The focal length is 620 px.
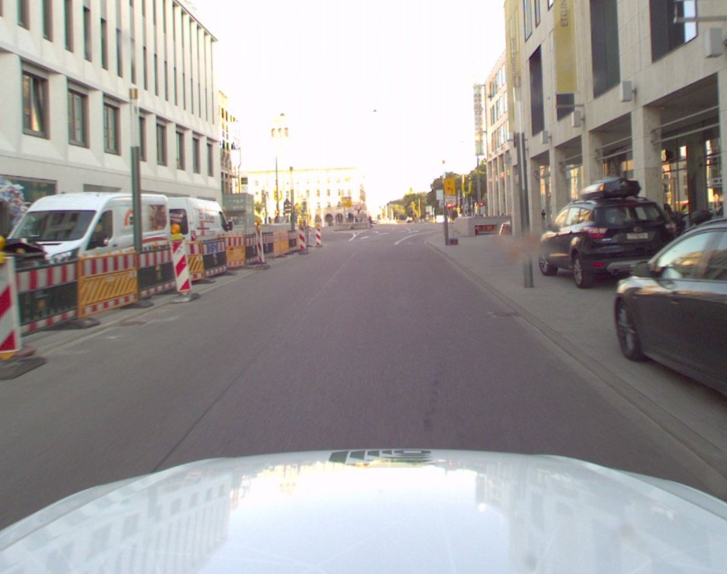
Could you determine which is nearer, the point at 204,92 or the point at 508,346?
the point at 508,346

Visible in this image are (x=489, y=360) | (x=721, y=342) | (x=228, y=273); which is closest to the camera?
(x=721, y=342)

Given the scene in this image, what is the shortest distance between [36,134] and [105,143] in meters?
4.11

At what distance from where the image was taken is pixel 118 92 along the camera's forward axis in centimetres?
2419

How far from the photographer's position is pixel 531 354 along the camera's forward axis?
727 centimetres

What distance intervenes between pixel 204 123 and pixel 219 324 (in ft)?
92.3

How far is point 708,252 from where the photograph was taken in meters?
4.88

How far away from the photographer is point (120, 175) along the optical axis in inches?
960

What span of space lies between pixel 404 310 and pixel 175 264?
17.0 feet

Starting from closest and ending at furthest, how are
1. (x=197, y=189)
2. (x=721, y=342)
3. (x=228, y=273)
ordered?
1. (x=721, y=342)
2. (x=228, y=273)
3. (x=197, y=189)

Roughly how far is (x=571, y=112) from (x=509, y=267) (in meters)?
11.2

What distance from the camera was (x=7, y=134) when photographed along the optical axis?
17.4m

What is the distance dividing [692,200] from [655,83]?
13.3 m

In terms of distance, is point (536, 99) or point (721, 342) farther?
point (536, 99)

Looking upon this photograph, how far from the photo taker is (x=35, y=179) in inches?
735

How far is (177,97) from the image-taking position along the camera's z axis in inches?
1230

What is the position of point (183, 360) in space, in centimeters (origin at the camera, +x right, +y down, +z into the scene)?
(-206, 81, 731)

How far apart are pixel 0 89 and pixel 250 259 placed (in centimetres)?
877

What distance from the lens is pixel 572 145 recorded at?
84.7ft

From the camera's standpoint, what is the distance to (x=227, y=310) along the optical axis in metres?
11.4

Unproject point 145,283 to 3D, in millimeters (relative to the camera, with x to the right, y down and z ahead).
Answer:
(-4296, -112, 12388)

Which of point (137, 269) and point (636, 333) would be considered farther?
point (137, 269)

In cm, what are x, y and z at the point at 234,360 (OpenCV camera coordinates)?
(-144, 79, 711)
